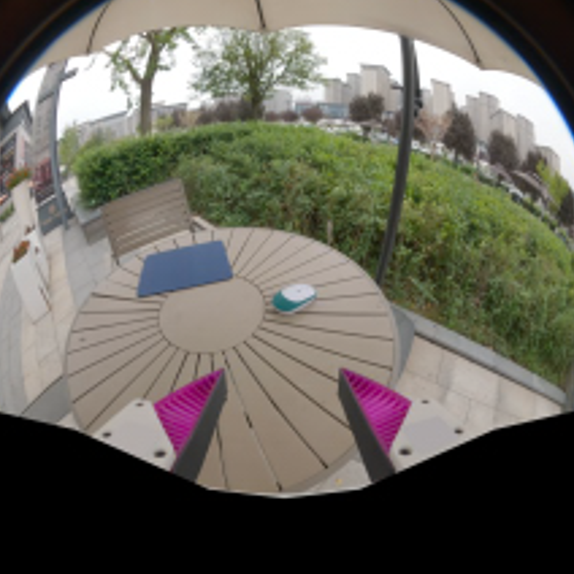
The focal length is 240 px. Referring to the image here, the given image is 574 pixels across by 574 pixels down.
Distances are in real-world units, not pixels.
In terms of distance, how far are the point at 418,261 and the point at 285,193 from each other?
1256 mm

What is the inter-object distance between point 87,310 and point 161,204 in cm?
77.7

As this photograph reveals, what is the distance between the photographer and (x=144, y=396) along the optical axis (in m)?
0.319

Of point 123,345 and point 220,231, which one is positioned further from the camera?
point 220,231

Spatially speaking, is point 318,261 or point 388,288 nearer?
point 318,261

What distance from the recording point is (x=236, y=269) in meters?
0.608

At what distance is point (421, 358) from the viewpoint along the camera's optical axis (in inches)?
49.85

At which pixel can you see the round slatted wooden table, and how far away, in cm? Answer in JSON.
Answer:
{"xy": [144, 347], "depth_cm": 39.5}

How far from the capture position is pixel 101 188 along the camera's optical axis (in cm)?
218.1

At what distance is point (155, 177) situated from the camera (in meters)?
2.773

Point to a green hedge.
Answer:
(388,212)

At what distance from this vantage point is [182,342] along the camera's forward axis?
1.368ft

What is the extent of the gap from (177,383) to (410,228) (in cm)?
154.6

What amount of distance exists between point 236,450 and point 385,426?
0.278 metres

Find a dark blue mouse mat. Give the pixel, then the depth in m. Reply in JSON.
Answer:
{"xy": [188, 266], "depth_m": 0.604}

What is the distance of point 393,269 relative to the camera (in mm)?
1532

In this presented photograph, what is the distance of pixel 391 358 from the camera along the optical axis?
401 mm

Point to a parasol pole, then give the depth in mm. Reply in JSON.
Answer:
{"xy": [404, 150], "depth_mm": 672}

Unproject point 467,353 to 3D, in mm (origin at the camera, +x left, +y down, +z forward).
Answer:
(-1215, 452, 1197)

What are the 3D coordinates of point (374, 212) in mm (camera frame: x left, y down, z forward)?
(-619, -520, 1528)

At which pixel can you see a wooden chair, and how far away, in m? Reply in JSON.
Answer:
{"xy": [150, 217], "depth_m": 1.015}

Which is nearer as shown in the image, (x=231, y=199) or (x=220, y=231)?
(x=220, y=231)
